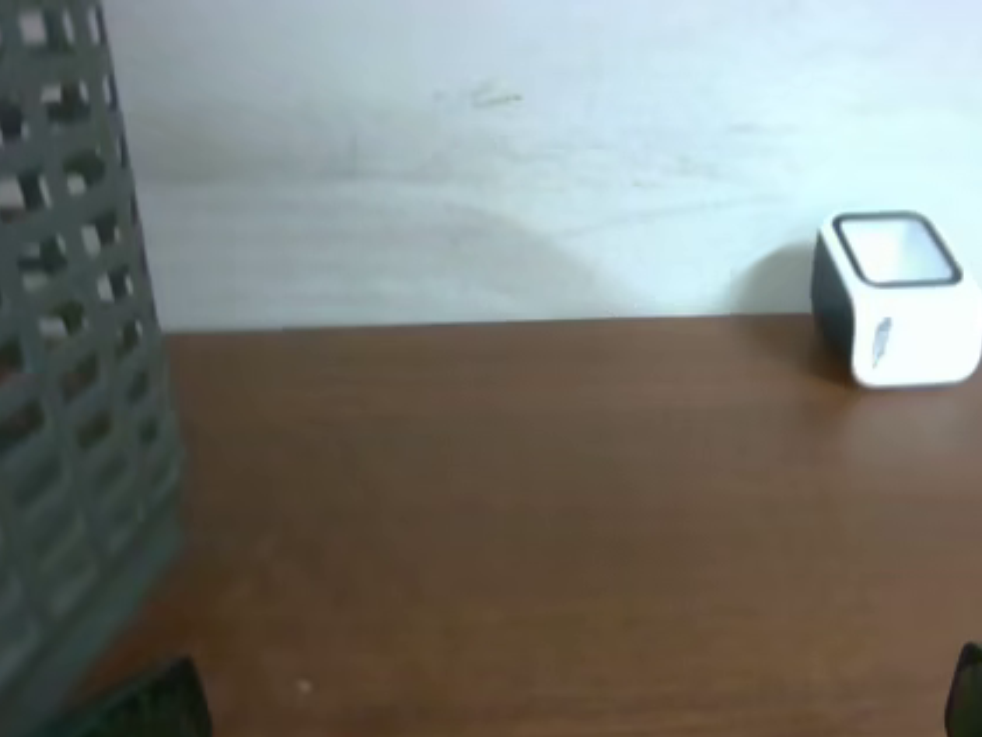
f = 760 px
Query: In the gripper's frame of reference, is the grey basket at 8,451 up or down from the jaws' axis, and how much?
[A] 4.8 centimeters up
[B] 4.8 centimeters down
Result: [B] 4.8 centimeters down
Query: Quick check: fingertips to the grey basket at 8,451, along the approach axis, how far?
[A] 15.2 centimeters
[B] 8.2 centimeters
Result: [A] 15.2 centimeters
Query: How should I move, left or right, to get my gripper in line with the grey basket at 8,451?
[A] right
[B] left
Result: [B] left
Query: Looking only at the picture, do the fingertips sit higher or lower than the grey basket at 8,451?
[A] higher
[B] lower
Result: [B] lower
